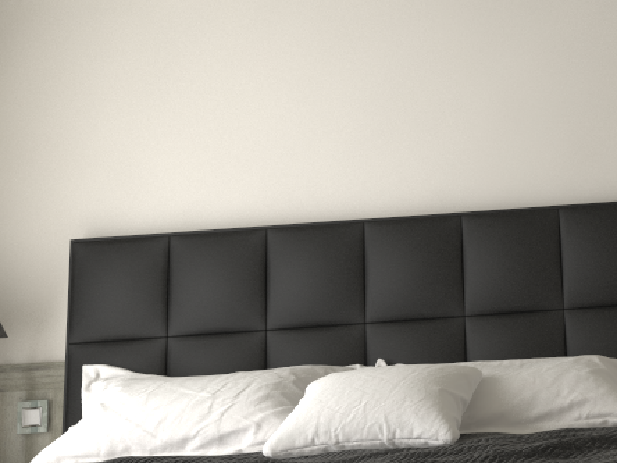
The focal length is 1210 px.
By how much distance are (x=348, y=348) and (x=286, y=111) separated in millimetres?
1046

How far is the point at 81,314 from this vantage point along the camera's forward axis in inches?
211

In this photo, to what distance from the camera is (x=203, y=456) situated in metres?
4.17

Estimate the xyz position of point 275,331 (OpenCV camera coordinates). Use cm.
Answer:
(-12, 40, 514)

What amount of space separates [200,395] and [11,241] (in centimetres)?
136

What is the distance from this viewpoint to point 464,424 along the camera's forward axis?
169 inches

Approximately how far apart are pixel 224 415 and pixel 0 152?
176cm

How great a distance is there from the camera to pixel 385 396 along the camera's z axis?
4.10 meters

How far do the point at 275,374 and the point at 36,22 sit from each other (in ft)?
6.50

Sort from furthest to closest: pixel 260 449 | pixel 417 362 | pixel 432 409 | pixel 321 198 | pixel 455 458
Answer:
1. pixel 321 198
2. pixel 417 362
3. pixel 260 449
4. pixel 432 409
5. pixel 455 458

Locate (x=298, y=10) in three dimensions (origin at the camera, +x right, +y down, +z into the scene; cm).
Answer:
(-5, -94, 536)

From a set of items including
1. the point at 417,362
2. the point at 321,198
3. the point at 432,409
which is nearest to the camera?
the point at 432,409

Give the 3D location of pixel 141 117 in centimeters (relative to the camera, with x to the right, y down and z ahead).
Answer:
(-68, -49, 551)

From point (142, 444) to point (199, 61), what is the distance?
1.68 meters

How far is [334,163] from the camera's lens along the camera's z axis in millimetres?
5257

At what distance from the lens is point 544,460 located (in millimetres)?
3247

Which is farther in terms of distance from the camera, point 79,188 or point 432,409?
point 79,188

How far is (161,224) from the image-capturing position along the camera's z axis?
5442mm

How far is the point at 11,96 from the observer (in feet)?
18.6

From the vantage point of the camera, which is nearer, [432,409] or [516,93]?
[432,409]

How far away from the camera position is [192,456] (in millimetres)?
4181

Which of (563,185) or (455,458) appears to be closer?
(455,458)

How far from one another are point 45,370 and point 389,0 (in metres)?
2.06
